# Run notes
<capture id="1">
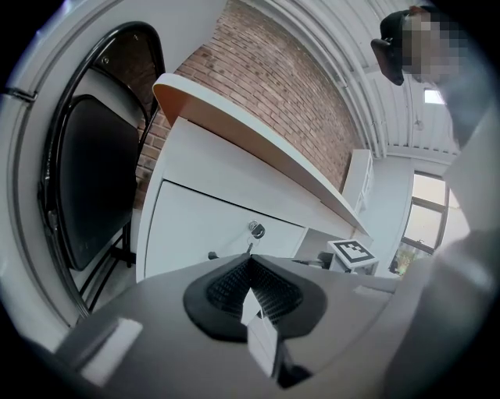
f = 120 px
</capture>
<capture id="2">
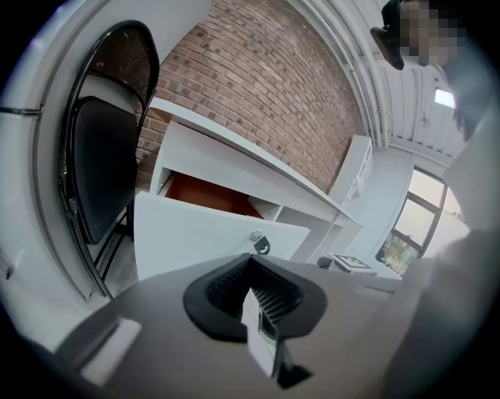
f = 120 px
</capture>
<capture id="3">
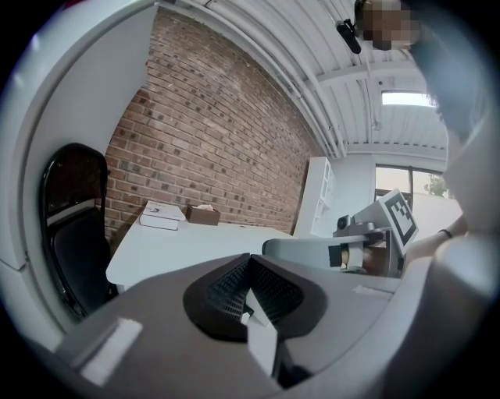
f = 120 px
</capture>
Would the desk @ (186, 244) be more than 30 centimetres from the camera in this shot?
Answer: yes
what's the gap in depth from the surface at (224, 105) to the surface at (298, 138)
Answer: ~80.8 centimetres
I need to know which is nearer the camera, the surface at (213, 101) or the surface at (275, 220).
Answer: the surface at (213, 101)
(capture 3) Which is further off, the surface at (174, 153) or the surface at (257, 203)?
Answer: the surface at (257, 203)
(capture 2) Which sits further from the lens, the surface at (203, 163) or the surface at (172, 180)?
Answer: the surface at (172, 180)
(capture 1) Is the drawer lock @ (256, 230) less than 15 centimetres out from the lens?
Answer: no
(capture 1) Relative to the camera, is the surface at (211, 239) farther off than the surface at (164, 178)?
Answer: yes
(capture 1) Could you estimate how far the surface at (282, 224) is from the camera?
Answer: ~23.3 centimetres
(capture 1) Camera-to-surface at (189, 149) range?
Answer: ~13.3 centimetres
